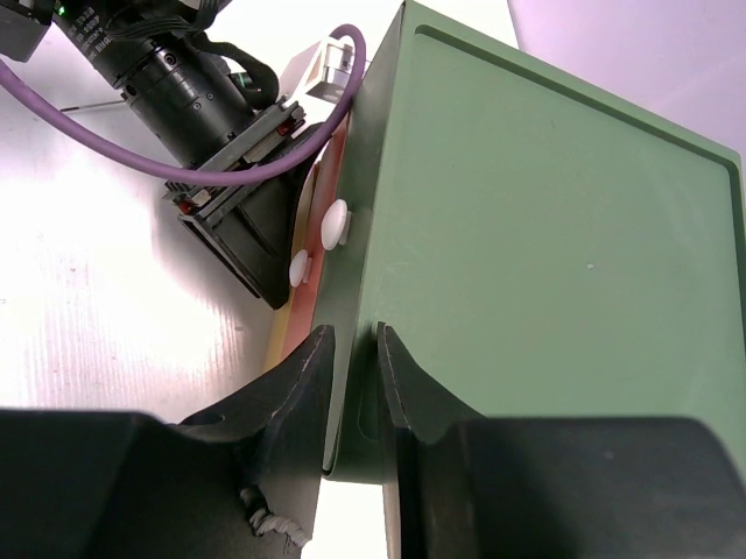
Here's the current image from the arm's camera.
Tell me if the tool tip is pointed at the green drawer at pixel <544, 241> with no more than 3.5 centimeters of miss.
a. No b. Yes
a. No
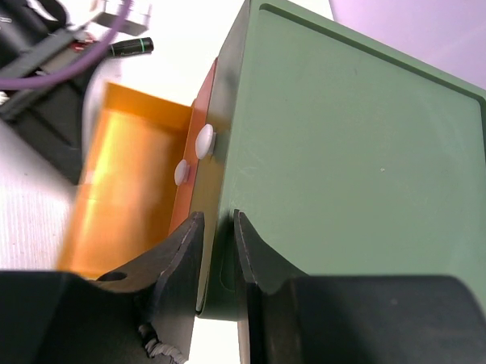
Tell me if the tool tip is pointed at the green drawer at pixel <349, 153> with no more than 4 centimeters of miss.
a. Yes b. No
b. No
